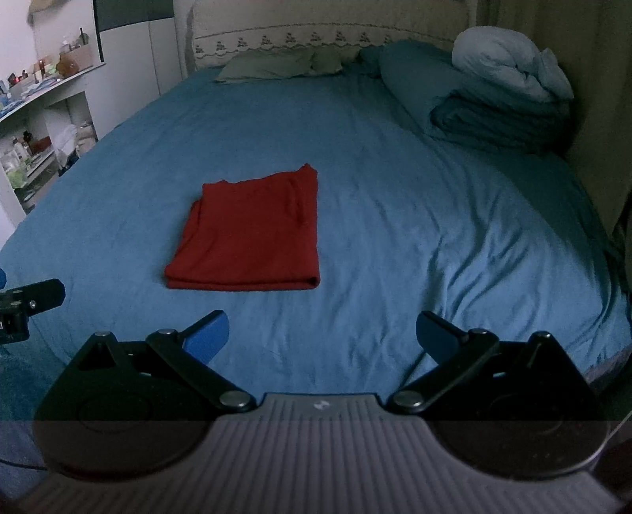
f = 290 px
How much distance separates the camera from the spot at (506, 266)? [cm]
44.5
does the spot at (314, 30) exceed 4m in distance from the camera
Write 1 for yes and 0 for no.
0
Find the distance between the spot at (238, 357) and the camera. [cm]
35.1
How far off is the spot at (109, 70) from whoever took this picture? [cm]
96.3
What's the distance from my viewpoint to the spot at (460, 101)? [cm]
69.7
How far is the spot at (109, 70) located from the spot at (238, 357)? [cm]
154.2
